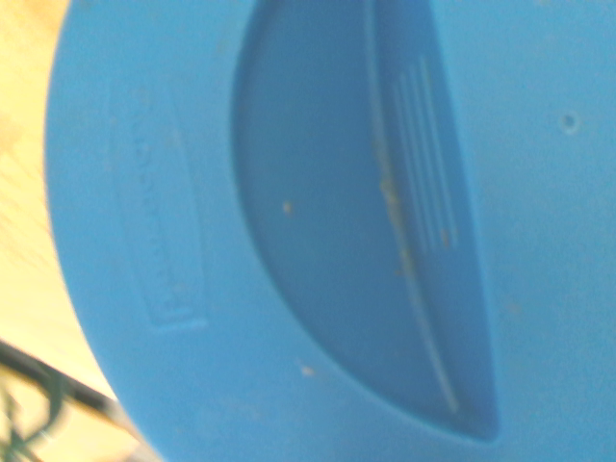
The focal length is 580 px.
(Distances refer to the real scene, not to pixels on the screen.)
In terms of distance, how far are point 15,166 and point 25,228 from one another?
0.052m

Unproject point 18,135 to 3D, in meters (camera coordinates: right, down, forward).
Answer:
(-0.198, -0.062, 0.401)

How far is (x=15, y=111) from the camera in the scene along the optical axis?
1.287 feet

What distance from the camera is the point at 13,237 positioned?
44.0 centimetres

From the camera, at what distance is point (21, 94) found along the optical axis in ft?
1.273

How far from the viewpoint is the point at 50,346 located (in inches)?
19.58

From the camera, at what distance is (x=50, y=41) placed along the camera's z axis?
0.376m

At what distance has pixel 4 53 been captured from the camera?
0.371 m

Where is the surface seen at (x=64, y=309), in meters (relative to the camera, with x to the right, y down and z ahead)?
(-0.202, 0.069, 0.486)

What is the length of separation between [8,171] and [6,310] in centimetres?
12.3

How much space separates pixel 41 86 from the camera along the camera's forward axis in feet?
1.278

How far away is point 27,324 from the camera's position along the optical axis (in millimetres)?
481

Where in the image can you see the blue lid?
[337, 232]
